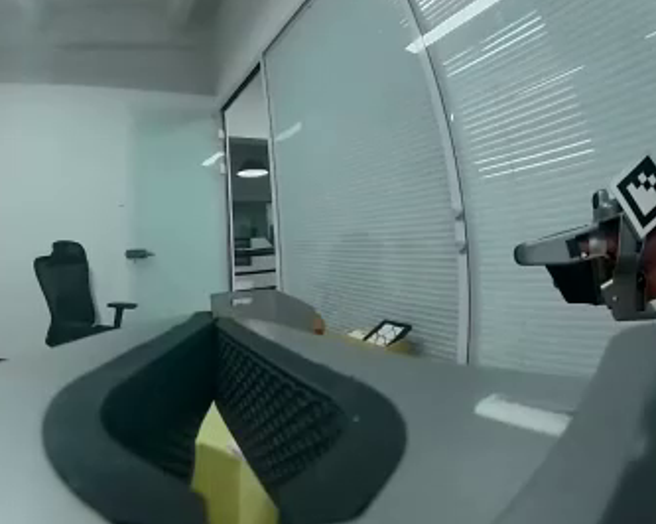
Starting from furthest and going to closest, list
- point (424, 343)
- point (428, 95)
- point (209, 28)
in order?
point (209, 28) → point (424, 343) → point (428, 95)

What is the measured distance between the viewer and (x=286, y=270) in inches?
72.89

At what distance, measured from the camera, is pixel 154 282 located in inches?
90.73

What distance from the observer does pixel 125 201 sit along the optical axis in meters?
2.072

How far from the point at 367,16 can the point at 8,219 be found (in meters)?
2.913

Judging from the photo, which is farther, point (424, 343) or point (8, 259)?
point (8, 259)

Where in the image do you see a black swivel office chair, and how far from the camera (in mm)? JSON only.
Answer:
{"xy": [69, 288], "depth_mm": 1674}

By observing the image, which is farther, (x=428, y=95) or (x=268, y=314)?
(x=268, y=314)

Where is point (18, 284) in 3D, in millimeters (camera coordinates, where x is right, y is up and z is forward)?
(-2388, -392, 1612)

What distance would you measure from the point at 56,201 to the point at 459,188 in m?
2.704

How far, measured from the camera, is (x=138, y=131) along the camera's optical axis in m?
2.061

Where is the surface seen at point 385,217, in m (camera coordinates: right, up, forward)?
(0.230, 0.169, 1.243)

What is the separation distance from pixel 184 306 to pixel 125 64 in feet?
8.030

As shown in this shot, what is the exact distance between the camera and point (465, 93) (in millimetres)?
888

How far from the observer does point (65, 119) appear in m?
1.646

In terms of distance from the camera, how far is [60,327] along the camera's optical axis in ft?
4.638

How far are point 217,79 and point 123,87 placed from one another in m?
0.995

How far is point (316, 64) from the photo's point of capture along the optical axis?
1.361 metres
